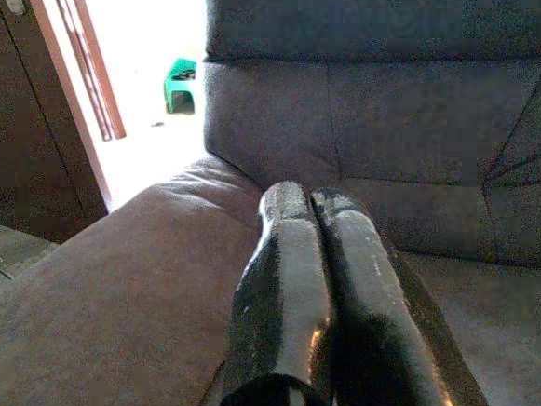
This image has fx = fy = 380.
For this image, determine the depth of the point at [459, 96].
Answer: 0.549 m
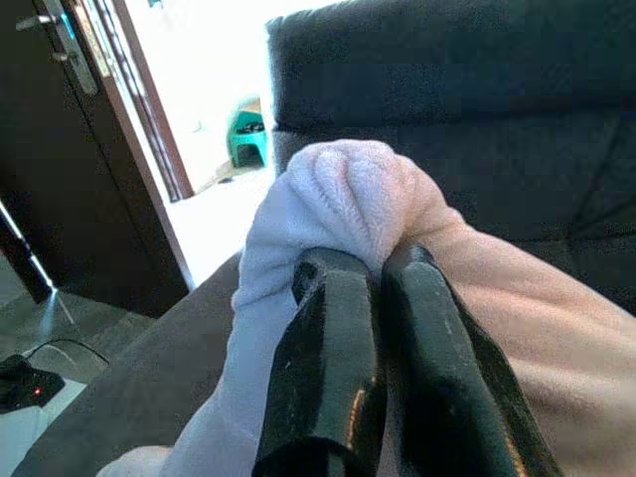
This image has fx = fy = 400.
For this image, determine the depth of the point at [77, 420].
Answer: 0.432 m
